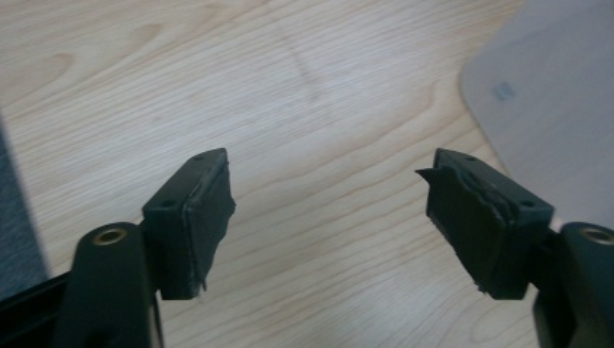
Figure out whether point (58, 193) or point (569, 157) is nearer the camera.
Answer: point (58, 193)
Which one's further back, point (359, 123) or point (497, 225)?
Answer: point (359, 123)
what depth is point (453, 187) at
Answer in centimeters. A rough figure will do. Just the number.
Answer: 9
